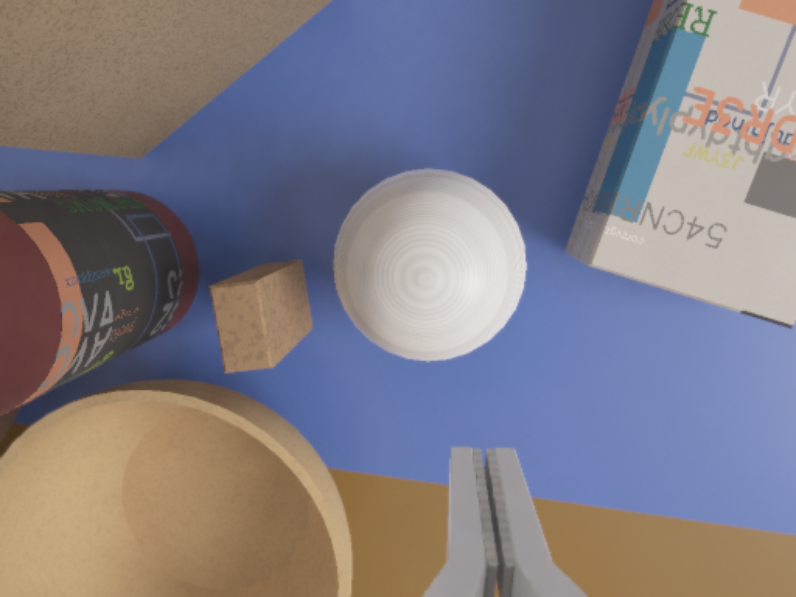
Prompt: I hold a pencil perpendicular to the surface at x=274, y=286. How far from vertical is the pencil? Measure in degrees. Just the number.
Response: 90

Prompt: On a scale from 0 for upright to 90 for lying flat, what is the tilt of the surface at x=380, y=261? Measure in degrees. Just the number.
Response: 65

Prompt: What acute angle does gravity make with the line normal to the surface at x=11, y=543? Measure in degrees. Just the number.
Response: 81

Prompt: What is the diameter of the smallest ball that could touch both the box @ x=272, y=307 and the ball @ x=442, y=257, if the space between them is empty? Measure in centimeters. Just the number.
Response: 1.7

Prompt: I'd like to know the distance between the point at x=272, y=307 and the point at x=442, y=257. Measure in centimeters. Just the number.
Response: 5.2

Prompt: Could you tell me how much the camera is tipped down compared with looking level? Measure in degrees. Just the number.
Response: 79

